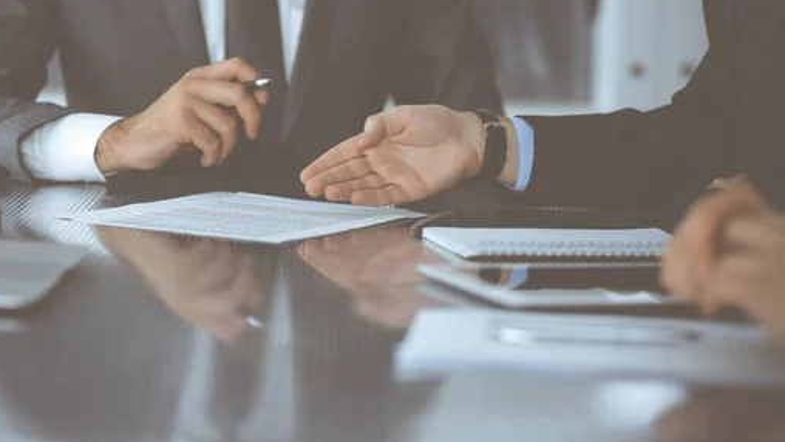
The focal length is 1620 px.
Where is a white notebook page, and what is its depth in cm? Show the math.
Pixel: (549, 243)
Edges: (425, 237), (666, 243)
Size in pixels = sqrt((666 - 425)^2 + (243 - 237)^2) = 241 px
Physical size ≈ 20.2 cm
Distance = focal length * physical size / size in pixels = 1620 * 20.2 / 241 = 135.8 cm
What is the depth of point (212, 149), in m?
1.759
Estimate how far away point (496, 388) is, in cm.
103.9
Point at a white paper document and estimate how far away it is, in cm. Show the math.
Pixel: (244, 217)
Edges: (71, 217), (421, 217)
Size in pixels = 421 - 71 = 350 px
Physical size ≈ 33.2 cm
Distance = focal length * physical size / size in pixels = 1620 * 33.2 / 350 = 153.7 cm
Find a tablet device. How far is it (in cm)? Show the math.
Pixel: (552, 285)
Edges: (419, 269), (682, 306)
Size in pixels = sqrt((682 - 419)^2 + (306 - 269)^2) = 266 px
Physical size ≈ 20.1 cm
Distance = focal length * physical size / size in pixels = 1620 * 20.1 / 266 = 122.4 cm
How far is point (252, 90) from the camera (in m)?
1.737
